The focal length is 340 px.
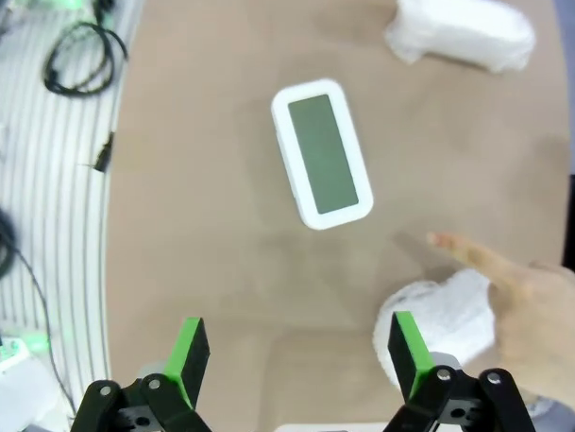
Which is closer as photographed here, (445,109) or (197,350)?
(197,350)

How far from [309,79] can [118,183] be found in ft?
0.784

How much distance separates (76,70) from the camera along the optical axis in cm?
47.0

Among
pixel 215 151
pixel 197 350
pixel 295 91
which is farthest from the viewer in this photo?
pixel 215 151

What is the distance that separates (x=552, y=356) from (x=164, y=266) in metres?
0.364

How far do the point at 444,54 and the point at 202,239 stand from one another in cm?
34.9

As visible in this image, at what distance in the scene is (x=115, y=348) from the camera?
1.184ft

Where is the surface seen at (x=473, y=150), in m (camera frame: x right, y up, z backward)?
(0.220, 0.079, -0.363)

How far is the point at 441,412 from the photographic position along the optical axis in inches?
3.04

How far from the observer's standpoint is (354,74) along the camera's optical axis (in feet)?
1.166

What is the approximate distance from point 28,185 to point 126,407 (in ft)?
1.878

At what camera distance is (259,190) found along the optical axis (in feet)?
1.174

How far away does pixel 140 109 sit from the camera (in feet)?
1.149

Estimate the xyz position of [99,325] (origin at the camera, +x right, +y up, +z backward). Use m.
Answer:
(-0.311, -0.178, -0.491)

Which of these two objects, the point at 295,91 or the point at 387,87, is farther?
the point at 387,87

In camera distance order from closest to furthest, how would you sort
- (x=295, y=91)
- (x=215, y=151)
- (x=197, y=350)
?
(x=197, y=350), (x=295, y=91), (x=215, y=151)

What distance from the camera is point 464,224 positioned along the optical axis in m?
0.367

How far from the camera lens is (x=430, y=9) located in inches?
10.82

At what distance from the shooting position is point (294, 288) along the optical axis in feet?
1.193

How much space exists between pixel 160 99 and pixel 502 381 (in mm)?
383

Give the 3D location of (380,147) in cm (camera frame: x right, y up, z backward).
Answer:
(10.1, 7.4, -36.0)

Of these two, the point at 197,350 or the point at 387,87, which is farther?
the point at 387,87

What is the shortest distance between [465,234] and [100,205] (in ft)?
1.686
